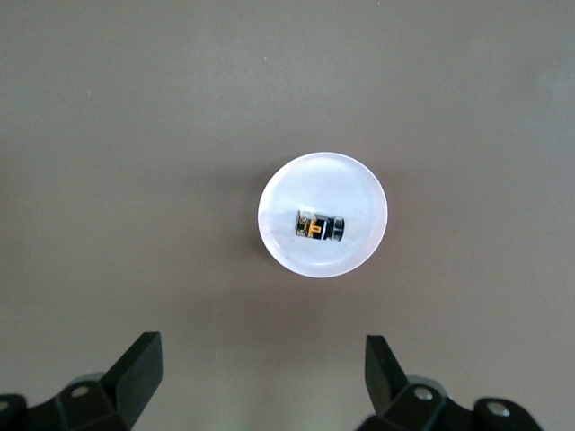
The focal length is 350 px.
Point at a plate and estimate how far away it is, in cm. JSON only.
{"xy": [328, 186], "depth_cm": 50.1}
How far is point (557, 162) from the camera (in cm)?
50.2
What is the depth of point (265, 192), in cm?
48.5
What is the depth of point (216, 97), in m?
0.47
